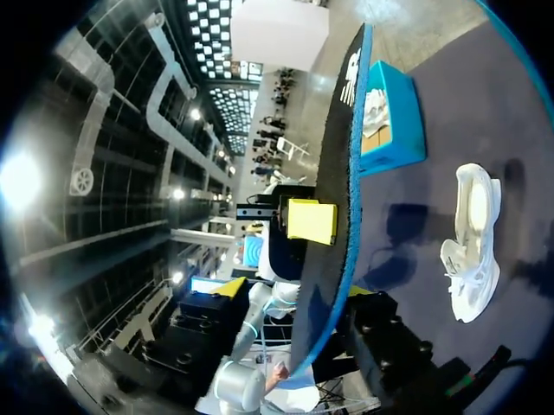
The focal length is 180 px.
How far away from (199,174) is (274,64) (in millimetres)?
5451

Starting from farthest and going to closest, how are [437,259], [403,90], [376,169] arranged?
[376,169] → [403,90] → [437,259]

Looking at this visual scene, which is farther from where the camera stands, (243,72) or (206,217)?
(206,217)

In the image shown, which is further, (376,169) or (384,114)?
(376,169)

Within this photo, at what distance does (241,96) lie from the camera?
20.642 feet

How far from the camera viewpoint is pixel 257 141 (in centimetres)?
688.6

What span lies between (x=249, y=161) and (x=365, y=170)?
699.3 cm

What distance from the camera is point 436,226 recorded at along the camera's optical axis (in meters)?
0.33

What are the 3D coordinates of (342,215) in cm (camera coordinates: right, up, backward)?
(2.4, -0.1, -8.1)

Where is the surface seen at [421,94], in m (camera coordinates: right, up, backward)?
(0.396, 0.352, -0.346)

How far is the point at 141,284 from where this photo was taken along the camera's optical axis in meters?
4.34

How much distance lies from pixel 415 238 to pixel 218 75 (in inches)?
324.52

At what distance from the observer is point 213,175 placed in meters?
7.48

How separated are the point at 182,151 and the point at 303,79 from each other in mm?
5346

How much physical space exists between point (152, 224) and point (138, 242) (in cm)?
90.2

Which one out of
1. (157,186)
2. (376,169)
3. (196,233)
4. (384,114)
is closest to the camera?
(384,114)

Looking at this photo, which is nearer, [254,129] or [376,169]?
[376,169]

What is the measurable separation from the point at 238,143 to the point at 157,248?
5578 mm

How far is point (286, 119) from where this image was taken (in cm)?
656.1

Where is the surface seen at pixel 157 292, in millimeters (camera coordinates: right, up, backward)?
(-5019, -3043, -5089)

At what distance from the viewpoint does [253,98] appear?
6403mm

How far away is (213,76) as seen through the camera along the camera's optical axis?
17.901 feet

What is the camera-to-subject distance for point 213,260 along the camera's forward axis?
22.819ft
